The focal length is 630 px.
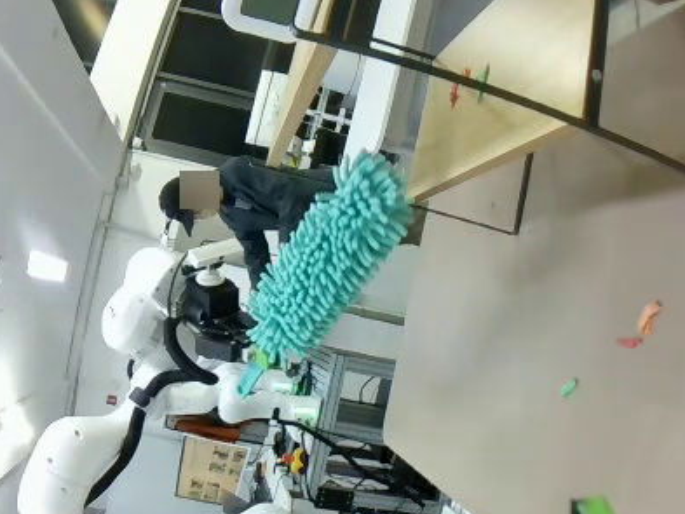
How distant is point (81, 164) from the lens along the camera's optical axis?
178.22 inches

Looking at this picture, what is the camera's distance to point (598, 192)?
0.64m

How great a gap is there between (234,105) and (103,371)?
8.620 ft

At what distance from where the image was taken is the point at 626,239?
22.52 inches

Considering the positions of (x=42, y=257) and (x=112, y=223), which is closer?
(x=42, y=257)

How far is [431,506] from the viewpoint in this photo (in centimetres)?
238.6

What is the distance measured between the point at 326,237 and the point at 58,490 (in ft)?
1.90

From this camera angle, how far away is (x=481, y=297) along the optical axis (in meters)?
0.88

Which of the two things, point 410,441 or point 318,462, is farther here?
point 318,462

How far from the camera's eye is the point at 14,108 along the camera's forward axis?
10.049 feet

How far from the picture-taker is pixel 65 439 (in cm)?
86.7

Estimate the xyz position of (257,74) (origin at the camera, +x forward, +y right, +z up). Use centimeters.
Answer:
(519.9, -73.3, 156.7)

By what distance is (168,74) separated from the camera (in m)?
5.08

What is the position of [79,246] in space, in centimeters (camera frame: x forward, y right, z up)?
(489.1, -216.7, 12.7)

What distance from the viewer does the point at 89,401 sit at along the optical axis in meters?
5.39

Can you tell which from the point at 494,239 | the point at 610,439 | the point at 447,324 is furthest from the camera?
the point at 447,324

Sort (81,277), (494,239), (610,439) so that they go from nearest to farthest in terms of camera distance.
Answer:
(610,439), (494,239), (81,277)

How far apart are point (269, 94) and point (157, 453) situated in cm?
305.1

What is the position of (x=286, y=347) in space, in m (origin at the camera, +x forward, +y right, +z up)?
(0.737, -0.067, -0.106)

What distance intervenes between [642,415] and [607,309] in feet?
0.41

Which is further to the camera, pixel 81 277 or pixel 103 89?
pixel 81 277

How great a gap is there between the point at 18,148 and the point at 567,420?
11.415ft

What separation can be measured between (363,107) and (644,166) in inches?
64.83
